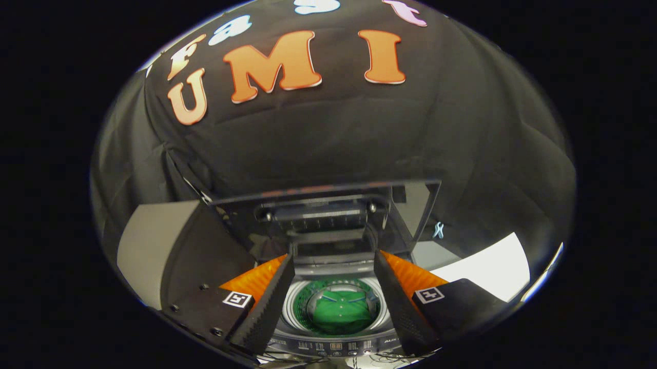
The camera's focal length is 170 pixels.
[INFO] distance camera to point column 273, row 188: 86 centimeters
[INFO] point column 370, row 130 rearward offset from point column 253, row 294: 57 centimeters
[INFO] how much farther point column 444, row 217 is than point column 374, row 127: 29 centimeters
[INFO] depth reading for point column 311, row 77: 49 centimeters
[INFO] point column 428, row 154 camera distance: 69 centimeters
